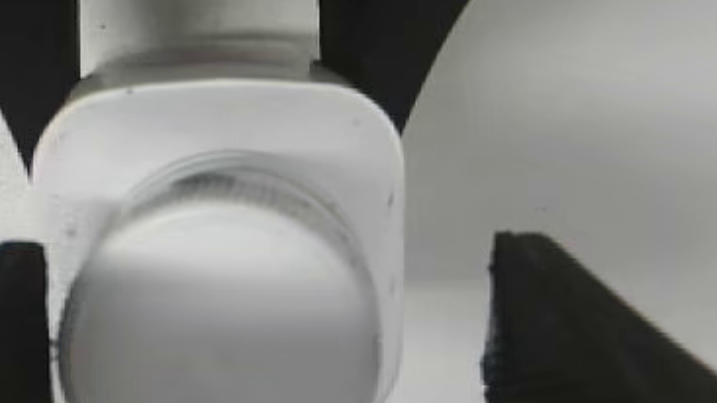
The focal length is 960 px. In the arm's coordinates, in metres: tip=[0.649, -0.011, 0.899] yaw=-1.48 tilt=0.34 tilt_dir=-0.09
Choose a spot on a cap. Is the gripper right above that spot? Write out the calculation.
Cap: at (220, 353)
Where the gripper would land: (273, 310)
Offset right in the image ~ -0.006 m
Offset up in the image ~ -0.002 m
Image right, in the arm's axes = (cos(yaw), sin(yaw)) = (cos(-1.48), sin(-1.48)) = (0.091, -0.996)
Image up, in the arm's axes = (-sin(yaw), cos(yaw)) = (0.996, 0.091)
Move = offset right * image right + offset up * image up = -0.006 * (0.091, -0.996) + (-0.002) * (0.996, 0.091) = (-0.003, 0.006) m
Target = tip + move = (0.649, -0.011) + (-0.003, 0.006) = (0.646, -0.005) m
Distance to move = sqrt((-0.003)**2 + 0.006**2) = 0.007 m
Lined up (within 0.02 m)? 0.007 < 0.02, so yes
